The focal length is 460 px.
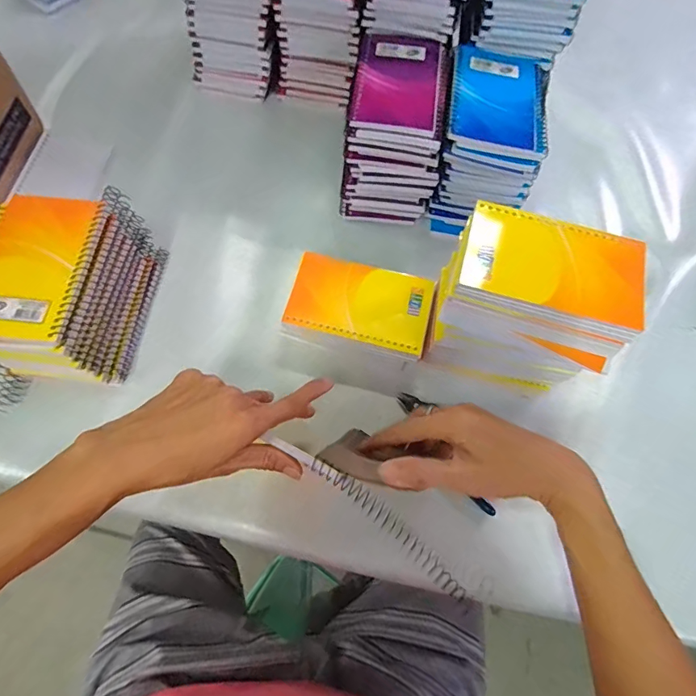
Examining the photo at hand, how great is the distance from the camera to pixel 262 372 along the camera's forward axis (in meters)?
0.45

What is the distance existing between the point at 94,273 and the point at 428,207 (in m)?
0.34

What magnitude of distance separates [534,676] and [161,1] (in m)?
1.57

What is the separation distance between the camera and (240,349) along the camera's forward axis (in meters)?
0.46

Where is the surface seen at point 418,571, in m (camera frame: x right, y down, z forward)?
(0.058, 0.184, 0.378)

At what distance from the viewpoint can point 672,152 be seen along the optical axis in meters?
0.57

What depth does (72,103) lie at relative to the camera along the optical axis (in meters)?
0.58

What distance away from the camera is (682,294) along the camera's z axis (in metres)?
0.51

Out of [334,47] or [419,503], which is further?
[334,47]

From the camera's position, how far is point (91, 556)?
114.3 centimetres

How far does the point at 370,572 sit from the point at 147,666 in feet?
0.88

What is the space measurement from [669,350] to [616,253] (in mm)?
202

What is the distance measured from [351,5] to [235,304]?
331mm

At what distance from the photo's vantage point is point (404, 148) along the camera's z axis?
17.53 inches

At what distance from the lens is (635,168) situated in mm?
558

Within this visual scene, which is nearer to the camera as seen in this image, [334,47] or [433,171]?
[433,171]

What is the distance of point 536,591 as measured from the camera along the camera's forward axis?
36.7 cm

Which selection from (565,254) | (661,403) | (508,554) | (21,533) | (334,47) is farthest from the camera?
(334,47)

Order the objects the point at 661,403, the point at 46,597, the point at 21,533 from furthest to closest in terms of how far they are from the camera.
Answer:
the point at 46,597, the point at 661,403, the point at 21,533

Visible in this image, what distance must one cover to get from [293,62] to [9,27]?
1.489 ft

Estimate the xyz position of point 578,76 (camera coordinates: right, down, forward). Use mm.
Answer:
(306, -361, 609)

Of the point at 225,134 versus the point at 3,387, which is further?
the point at 225,134

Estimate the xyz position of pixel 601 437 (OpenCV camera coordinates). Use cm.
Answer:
(24.9, 8.8, 45.1)
